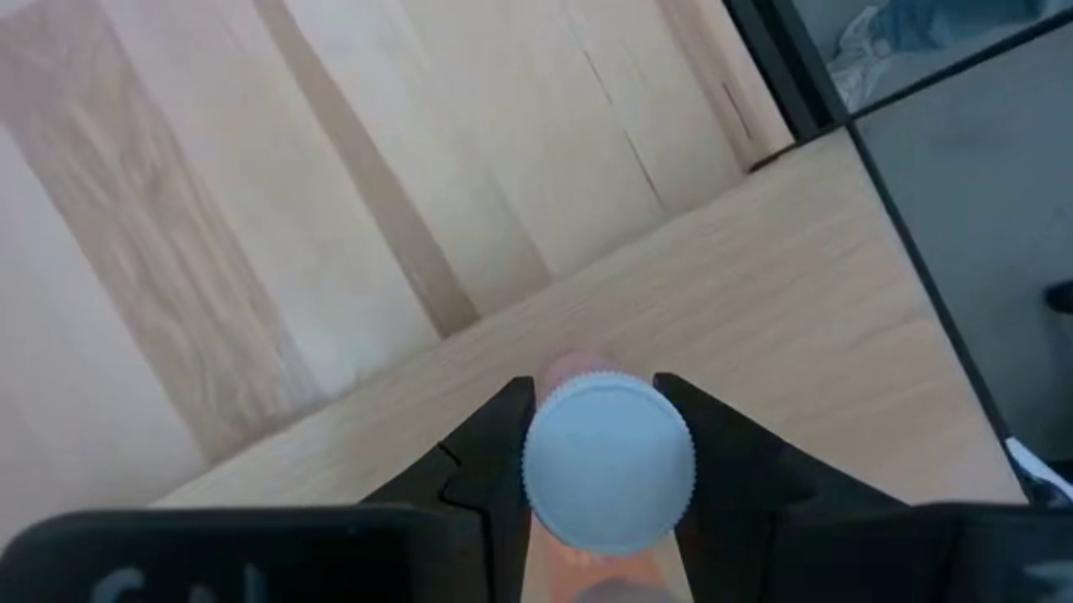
Edge to edge, how wide is the white cap @ x=609, y=463?
Answer:
About 2.5 cm, judging by the image.
What is the distance between the camera and the white cap @ x=609, y=463?
Answer:
About 7.8 cm from the camera.
